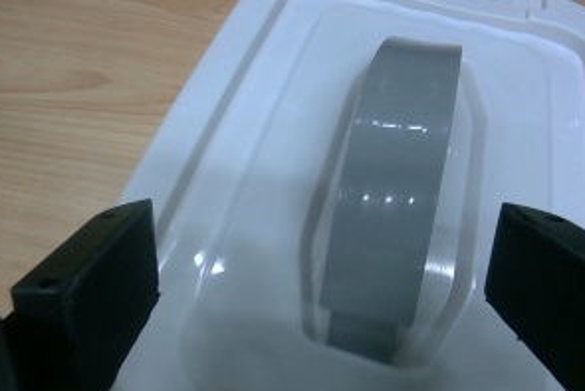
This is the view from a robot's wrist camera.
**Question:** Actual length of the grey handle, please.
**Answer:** I'd say 94 mm.

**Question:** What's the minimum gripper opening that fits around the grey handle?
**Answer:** Roughly 24 mm.

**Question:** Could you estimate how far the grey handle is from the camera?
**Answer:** I'd estimate 107 mm.

